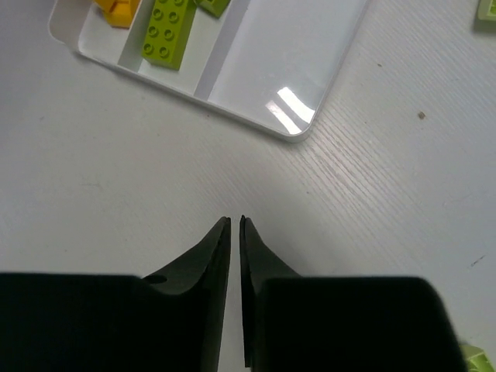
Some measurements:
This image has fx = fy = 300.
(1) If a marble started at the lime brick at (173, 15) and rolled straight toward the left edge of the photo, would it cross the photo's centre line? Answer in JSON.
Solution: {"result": "no"}
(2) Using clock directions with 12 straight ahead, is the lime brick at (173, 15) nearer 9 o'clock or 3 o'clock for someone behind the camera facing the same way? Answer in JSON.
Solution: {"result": "9 o'clock"}
